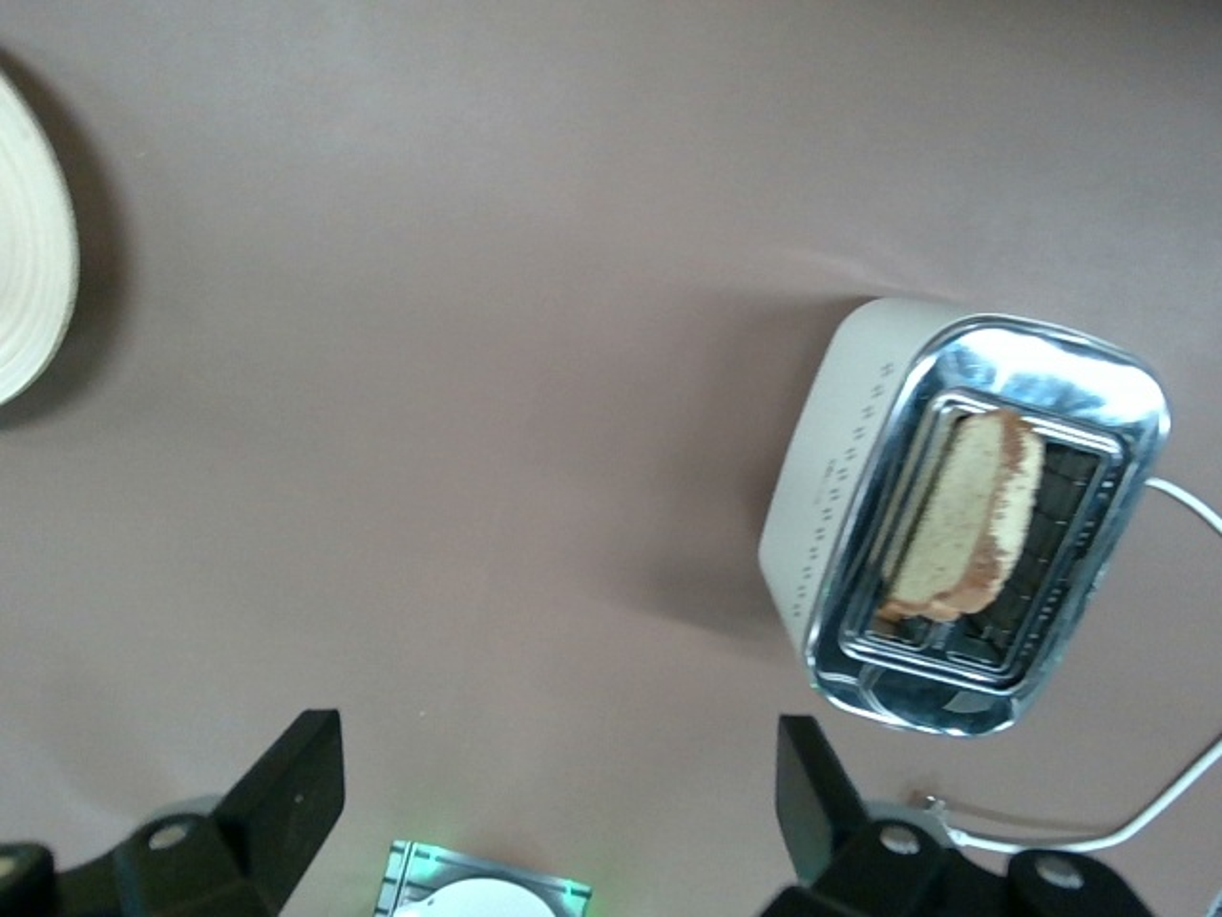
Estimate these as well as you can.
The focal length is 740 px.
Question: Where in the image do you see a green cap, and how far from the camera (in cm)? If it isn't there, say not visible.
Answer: not visible

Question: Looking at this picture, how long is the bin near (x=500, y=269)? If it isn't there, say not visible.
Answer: not visible

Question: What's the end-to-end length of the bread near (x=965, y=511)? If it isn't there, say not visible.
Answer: around 10.8 centimeters

